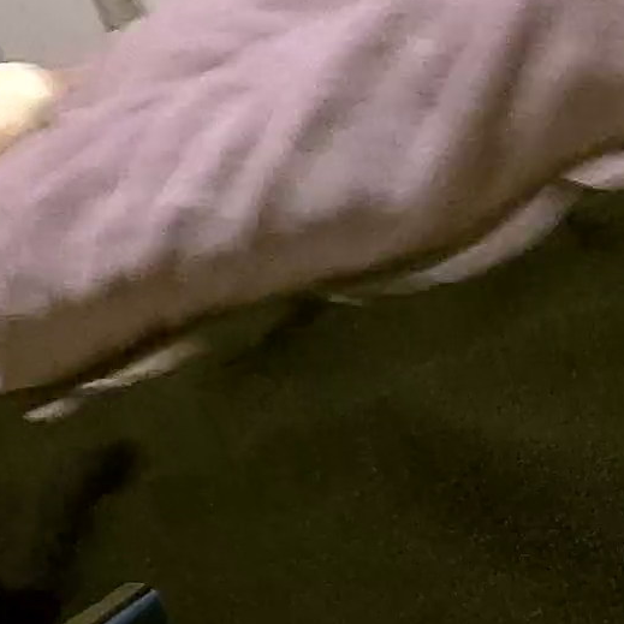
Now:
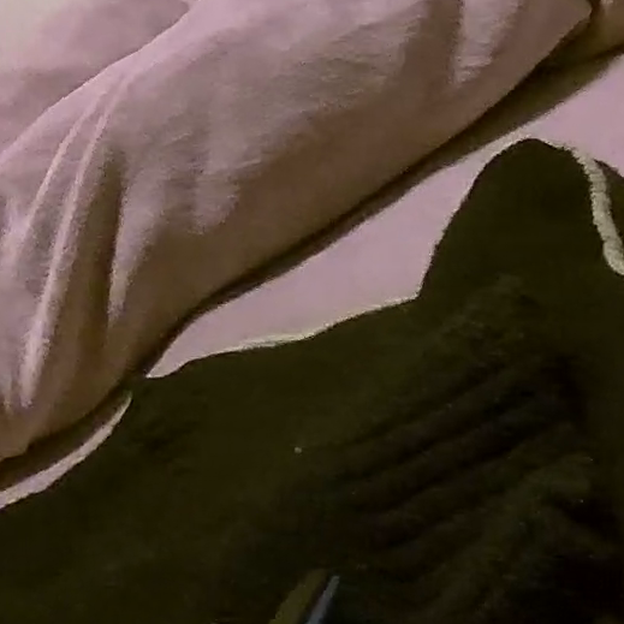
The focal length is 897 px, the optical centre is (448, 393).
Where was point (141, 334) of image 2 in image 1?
[528, 168]
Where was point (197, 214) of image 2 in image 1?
[616, 62]
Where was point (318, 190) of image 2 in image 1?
out of view
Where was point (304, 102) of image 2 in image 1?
out of view
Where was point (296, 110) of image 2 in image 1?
out of view
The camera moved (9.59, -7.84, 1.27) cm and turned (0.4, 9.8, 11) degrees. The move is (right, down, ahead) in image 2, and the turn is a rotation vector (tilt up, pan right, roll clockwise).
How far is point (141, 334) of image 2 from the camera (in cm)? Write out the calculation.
Match in image 1: (528, 168)
Lens distortion: too large to triangulate
Estimated depth: about 42.2 cm
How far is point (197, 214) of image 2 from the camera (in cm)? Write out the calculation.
Match in image 1: (616, 62)
Lens distortion: too large to triangulate
Estimated depth: about 40.5 cm
